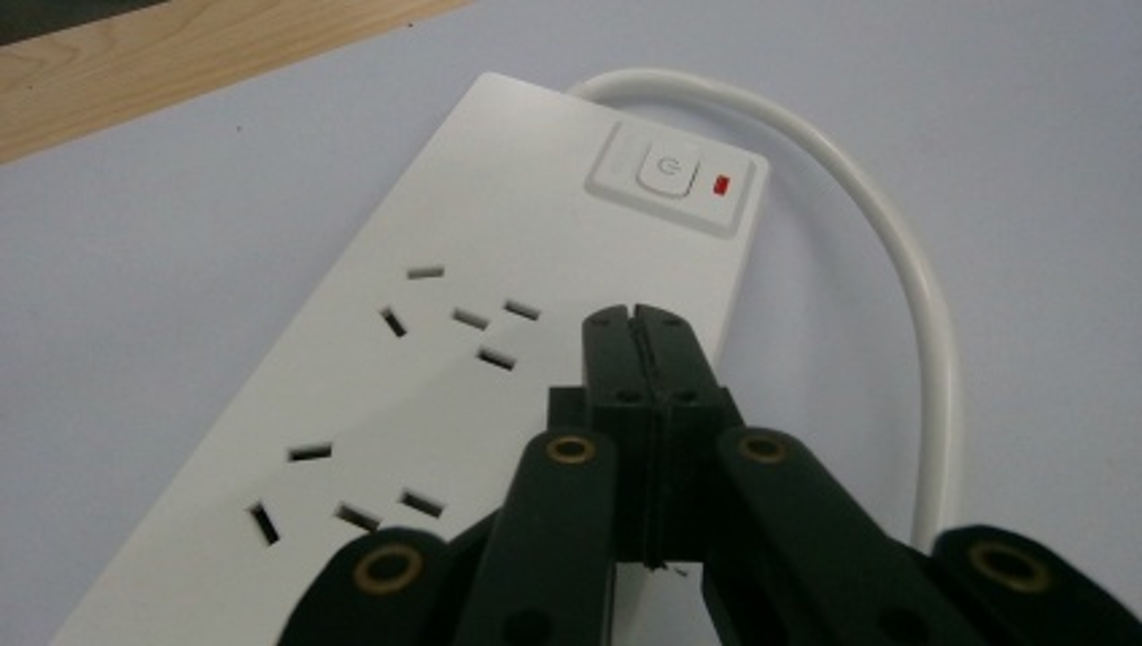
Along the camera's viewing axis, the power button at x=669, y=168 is 14.6 centimeters out.
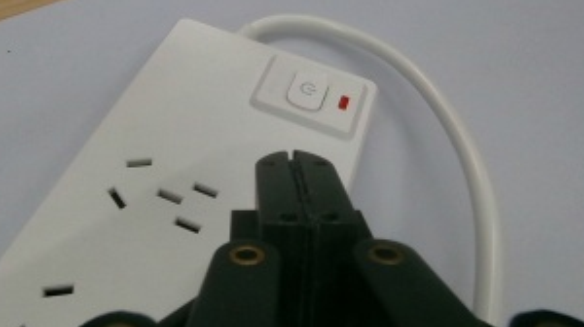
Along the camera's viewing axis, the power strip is 15.2 centimeters out.
